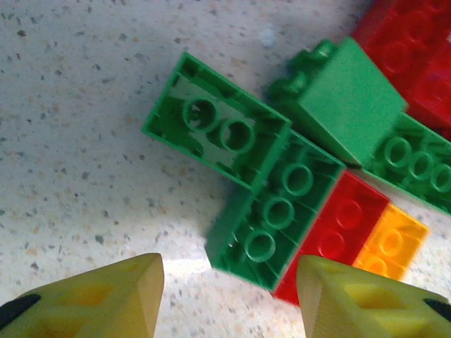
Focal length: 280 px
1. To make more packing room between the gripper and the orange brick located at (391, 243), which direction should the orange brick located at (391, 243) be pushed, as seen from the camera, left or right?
Right.
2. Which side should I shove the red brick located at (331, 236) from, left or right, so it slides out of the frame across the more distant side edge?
Right.
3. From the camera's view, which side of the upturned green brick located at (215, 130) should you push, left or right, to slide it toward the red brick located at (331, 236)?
Left.
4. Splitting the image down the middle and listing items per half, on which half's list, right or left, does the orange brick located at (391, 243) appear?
Right.
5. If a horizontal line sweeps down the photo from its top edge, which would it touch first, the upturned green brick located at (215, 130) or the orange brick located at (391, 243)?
The upturned green brick.
